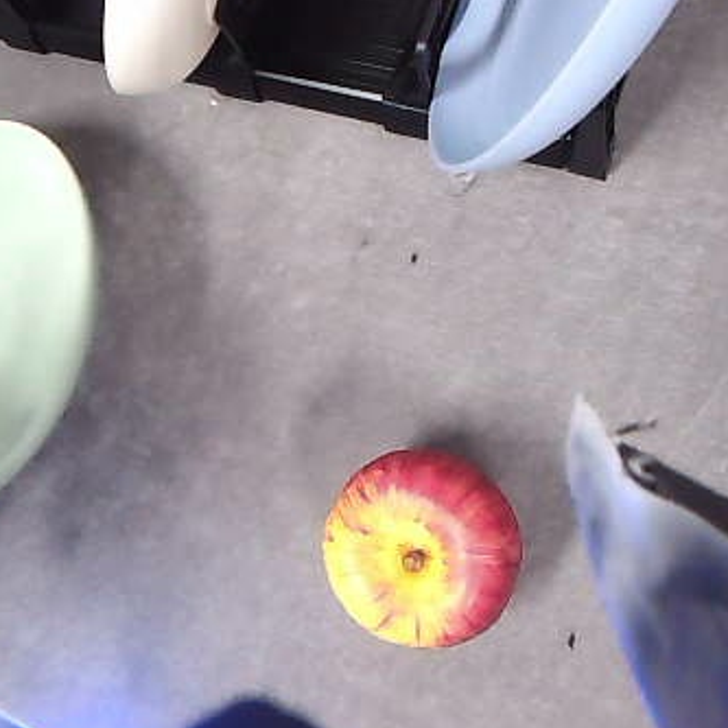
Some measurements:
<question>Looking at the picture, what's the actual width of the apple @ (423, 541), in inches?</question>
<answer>Approx. 3 in.</answer>
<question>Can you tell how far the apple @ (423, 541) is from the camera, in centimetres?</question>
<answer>Approx. 35 cm.</answer>
